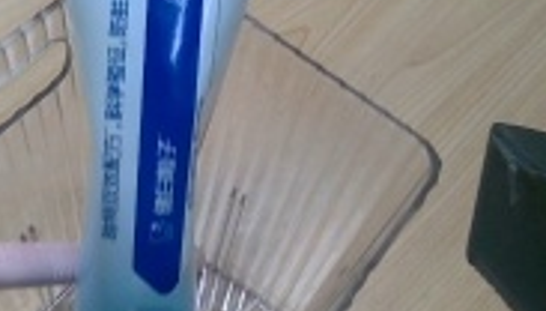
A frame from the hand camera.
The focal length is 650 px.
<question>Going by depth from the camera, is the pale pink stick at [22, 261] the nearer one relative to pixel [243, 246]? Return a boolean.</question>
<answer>true</answer>
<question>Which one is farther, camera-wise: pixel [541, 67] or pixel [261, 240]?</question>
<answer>pixel [541, 67]</answer>
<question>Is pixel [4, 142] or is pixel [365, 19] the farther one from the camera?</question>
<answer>pixel [365, 19]</answer>
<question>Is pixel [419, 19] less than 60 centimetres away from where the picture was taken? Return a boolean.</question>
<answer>true</answer>
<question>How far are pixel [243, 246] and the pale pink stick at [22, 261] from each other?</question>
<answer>roughly 8.2 centimetres</answer>
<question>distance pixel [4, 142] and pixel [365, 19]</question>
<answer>roughly 22.6 centimetres</answer>
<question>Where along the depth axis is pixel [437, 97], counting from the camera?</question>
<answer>roughly 30.9 centimetres</answer>
